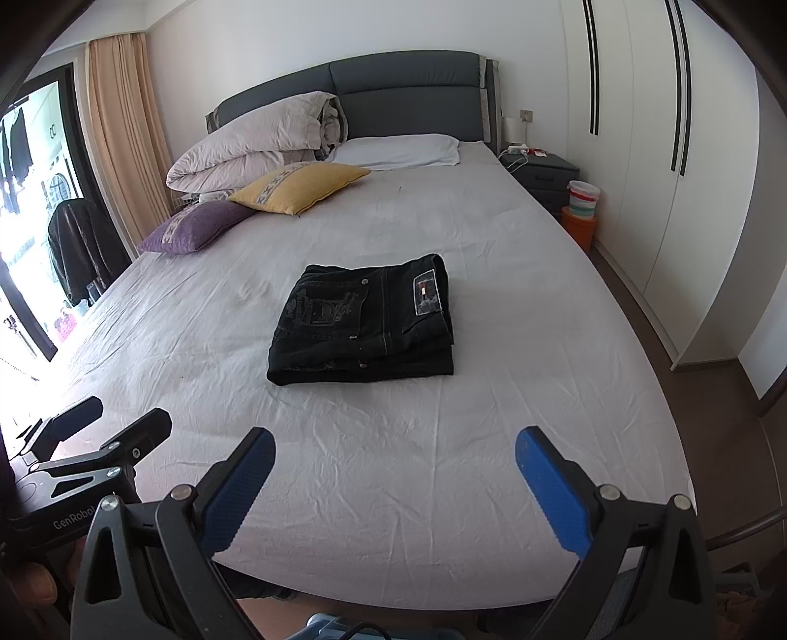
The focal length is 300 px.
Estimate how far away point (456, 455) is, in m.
0.271
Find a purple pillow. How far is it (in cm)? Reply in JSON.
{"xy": [190, 230], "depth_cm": 89.4}
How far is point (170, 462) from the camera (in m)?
0.280
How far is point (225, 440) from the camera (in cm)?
30.4
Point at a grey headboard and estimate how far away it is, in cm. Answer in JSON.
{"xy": [397, 92], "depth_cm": 157.6}
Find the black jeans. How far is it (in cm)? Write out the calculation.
Location: (375, 323)
Endpoints: (276, 328), (449, 313)
Apparent span = √((449 − 276)² + (328 − 313)²) = 174 px
Real span ≈ 22.4 cm
Depth = focal length × real span / apparent span = 300 × 22.4 / 174 = 38.6 cm
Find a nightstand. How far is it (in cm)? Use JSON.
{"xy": [547, 176], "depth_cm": 162.3}
